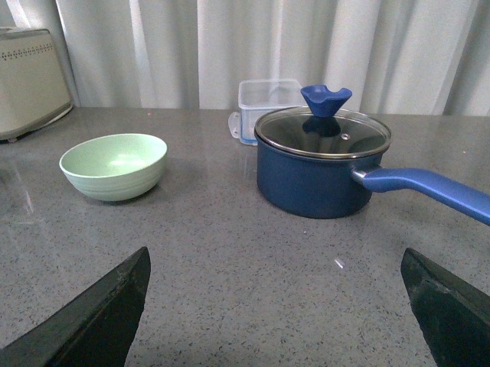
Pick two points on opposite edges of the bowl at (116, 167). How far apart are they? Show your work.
True size ≈ 12.5 cm
Edge pixels: (60, 167), (164, 167)
Apparent size = 164 - 60 = 104 px
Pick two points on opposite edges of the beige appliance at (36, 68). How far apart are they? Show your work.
True size ≈ 21.0 cm
Edge pixels: (36, 29), (36, 128)
Apparent size = 128 - 29 = 99 px
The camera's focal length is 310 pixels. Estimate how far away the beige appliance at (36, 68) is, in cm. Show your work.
Depth = focal length · true size / apparent size = 310 · 21.0 / 99 = 65.8 cm
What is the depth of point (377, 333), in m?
0.247
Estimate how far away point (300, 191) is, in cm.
36.1
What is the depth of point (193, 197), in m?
0.418
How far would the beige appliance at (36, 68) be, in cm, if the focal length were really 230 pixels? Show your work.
Depth = focal length · true size / apparent size = 230 · 21.0 / 99 = 48.8 cm
